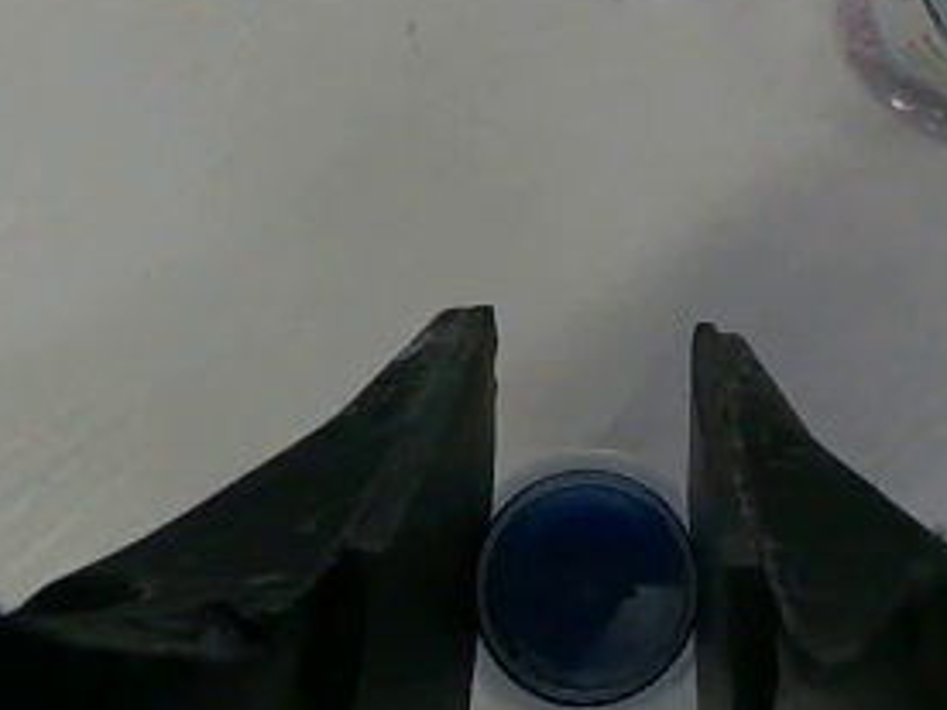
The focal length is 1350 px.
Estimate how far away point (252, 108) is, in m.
0.242
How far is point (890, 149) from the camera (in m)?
0.260
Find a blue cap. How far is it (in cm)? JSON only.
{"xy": [588, 581], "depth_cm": 13.2}
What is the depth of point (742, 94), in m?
0.258
